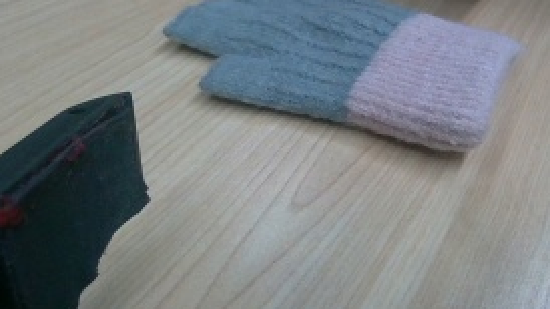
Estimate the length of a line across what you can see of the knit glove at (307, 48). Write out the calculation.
Actual span ≈ 15.1 cm
Opposite edges: (178, 16), (494, 95)
Span in the image = √((494 − 178)² + (95 − 16)²) = 326 px
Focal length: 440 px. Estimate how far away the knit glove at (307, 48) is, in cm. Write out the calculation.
Depth = focal length × actual span ÷ span in the image = 440 × 15.1 ÷ 326 = 20.4 cm
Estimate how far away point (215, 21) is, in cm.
21.6
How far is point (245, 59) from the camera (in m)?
0.197
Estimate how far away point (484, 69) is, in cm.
17.5
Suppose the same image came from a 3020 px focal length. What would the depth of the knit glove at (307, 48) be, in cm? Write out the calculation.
Depth = focal length × actual span ÷ span in the image = 3020 × 15.1 ÷ 326 = 139.9 cm
